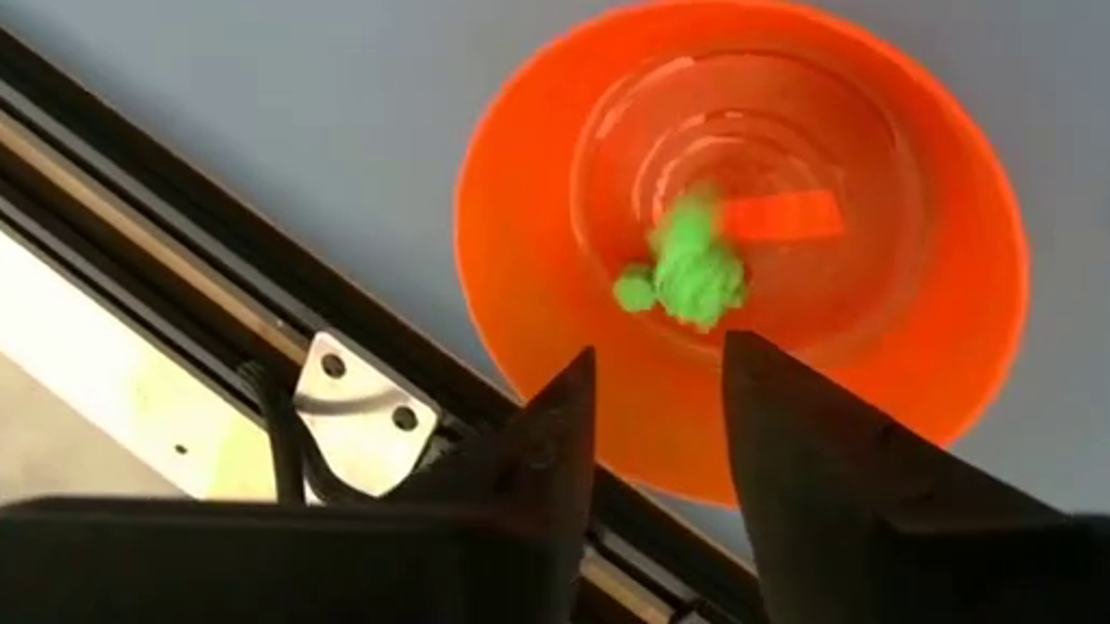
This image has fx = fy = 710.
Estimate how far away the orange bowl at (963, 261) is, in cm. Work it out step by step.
True size ≈ 11.5 cm
Edge pixels: (470, 316), (997, 164)
Apparent size = sqrt((997 - 470)^2 + (316 - 164)^2) = 548 px
Depth = focal length * true size / apparent size = 710 * 11.5 / 548 = 14.9 cm
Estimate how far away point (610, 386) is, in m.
0.190
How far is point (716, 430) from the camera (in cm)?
18.6
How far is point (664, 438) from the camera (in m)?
0.184
